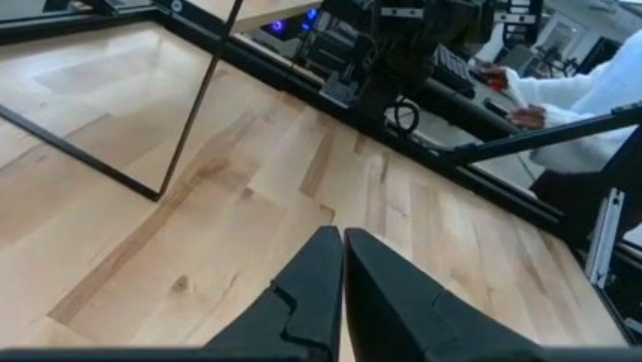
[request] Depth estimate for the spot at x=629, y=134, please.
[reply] 0.898m.
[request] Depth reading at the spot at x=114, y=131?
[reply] 0.503m.
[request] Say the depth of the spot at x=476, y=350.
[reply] 0.058m.
